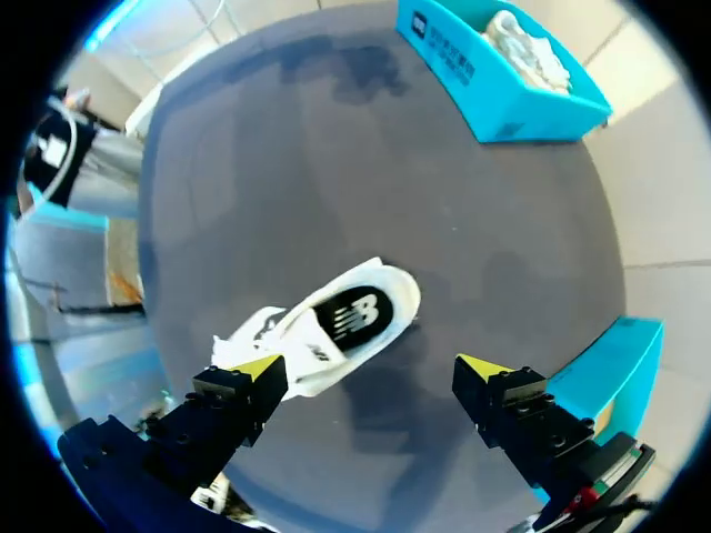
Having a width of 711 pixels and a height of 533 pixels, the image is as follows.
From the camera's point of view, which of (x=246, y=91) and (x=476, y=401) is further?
(x=246, y=91)

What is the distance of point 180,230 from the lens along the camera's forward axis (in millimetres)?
287

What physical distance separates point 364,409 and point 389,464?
0.415ft

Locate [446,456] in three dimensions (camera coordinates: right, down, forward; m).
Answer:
(0.125, 0.305, 0.285)

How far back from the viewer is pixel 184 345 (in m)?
0.281

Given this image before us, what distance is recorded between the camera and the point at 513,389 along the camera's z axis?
0.059 meters

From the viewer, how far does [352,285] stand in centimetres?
20.6

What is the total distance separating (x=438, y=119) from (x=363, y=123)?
11.6cm

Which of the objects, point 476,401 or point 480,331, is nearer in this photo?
point 476,401

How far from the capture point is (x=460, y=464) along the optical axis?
0.934 ft

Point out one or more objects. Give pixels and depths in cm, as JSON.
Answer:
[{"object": "logo", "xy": [352, 318], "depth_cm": 24.6}]

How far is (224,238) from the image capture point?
0.288 metres

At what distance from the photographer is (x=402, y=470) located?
283mm

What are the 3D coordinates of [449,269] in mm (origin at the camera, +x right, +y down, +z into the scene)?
(101, -5, 290)

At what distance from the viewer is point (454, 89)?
0.895ft

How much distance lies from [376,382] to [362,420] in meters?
0.066

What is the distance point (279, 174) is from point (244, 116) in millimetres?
162

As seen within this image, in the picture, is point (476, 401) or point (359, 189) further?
point (359, 189)
